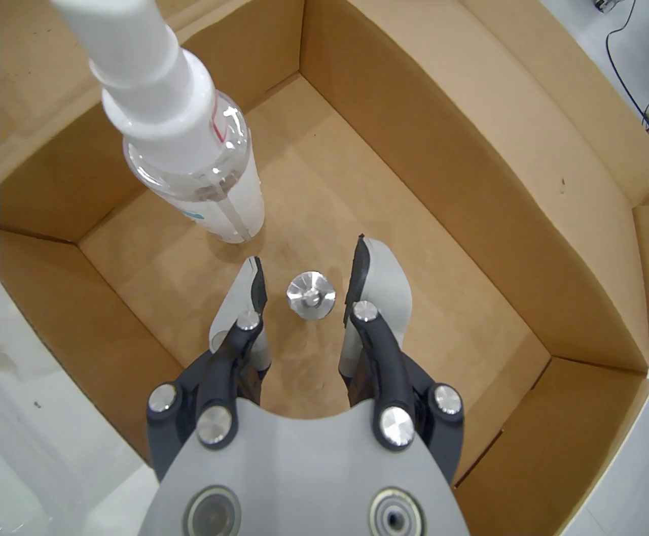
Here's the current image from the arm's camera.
Q1. what depth is the cardboard box near (457, 178) at
Give it in cm. No need to be exact.
A1. 15cm

Q2. Please determine how far apart the cardboard box near (457, 178) and the spot at pixel (460, 322) are. Give it in cm. No need to be exact.
A2. 11cm

Q3. Find the depth of the spot at pixel (107, 367). Give it in cm. No need to be exact.
A3. 11cm

Q4. is the camera less than 7cm away from the spot at pixel (398, 497)
Write 1 for yes and 0 for no.
A4. 1

Q5. Compute the norm of the vector from the spot at pixel (473, 111) to the spot at pixel (398, 497). Give it in cm. No need to be exact.
A5. 17cm

Q6. depth of the spot at pixel (460, 322)
Give it in cm. No need to be exact.
A6. 18cm

Q7. How far from the camera would you say the spot at pixel (473, 111) is? Give it in cm. No need to be exact.
A7. 12cm

Q8. how far is it the spot at pixel (107, 367) to the spot at pixel (387, 155)
Give it in cm. No need to be exact.
A8. 21cm

